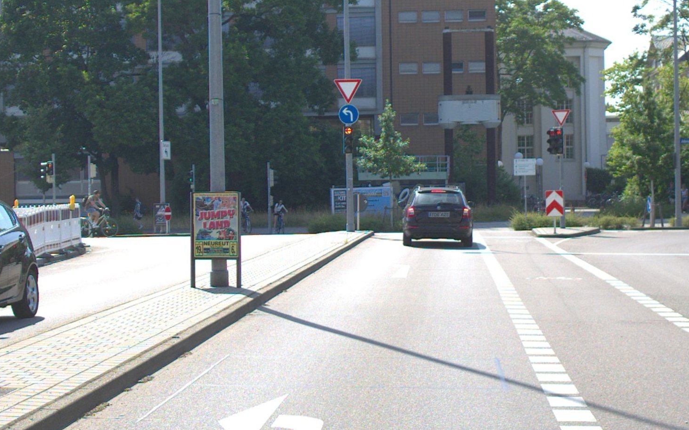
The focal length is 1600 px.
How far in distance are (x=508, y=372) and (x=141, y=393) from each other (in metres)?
3.27

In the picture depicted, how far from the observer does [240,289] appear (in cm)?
2089

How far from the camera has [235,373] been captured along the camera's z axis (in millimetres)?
12887

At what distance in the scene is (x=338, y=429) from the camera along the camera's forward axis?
32.5 feet

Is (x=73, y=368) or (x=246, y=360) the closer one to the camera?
(x=73, y=368)

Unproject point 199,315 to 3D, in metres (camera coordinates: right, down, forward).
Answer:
(-1.53, 1.05, 16.82)

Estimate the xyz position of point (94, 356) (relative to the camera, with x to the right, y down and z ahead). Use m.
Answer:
(-2.01, 1.13, 12.82)

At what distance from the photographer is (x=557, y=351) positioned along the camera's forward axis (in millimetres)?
14797

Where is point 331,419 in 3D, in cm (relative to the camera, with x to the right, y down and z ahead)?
(-8, 132, 1035)

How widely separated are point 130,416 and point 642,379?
4.33 meters

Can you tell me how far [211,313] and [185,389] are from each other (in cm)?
515

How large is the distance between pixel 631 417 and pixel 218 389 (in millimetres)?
3116

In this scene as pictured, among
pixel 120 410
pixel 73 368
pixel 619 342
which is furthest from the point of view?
pixel 619 342

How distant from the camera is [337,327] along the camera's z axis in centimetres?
1714

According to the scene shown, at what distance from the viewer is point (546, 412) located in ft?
35.6

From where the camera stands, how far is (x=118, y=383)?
36.9ft

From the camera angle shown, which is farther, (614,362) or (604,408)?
(614,362)

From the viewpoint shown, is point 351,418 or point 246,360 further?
point 246,360

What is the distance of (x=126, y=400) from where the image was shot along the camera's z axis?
1120 cm

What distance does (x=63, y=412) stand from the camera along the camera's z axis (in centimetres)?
979

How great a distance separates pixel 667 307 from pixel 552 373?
767 cm

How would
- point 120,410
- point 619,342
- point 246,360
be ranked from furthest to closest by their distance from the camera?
point 619,342
point 246,360
point 120,410

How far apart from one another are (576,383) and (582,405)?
127 centimetres
